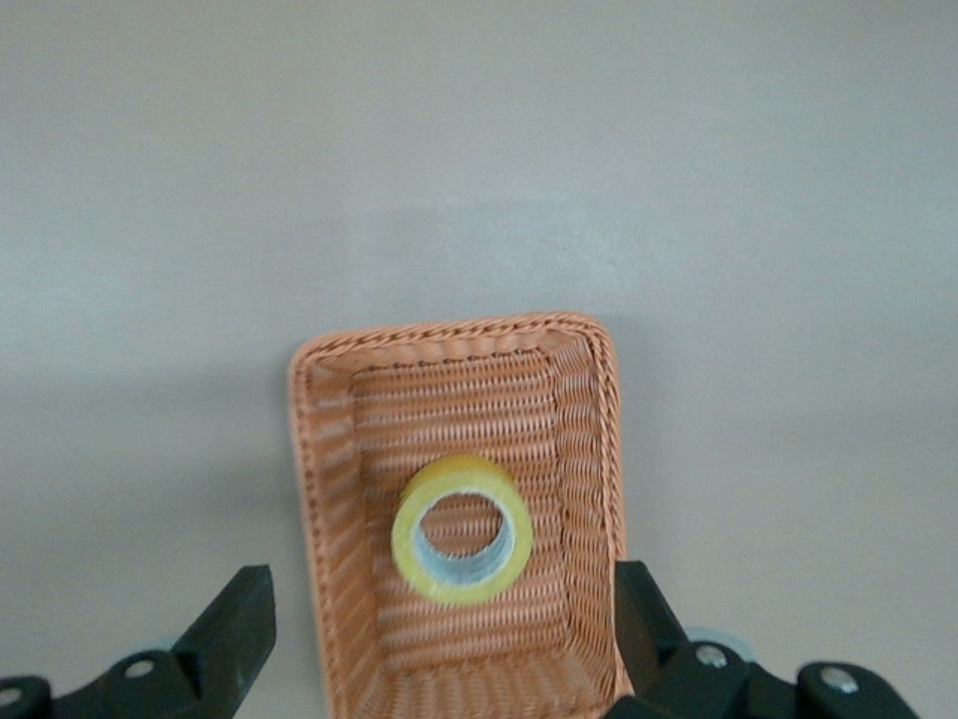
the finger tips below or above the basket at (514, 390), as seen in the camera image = below
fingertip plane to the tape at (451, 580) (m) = 0.292
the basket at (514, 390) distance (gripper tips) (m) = 0.336
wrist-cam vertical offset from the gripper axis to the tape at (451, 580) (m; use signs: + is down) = +0.153
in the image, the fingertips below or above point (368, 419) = below
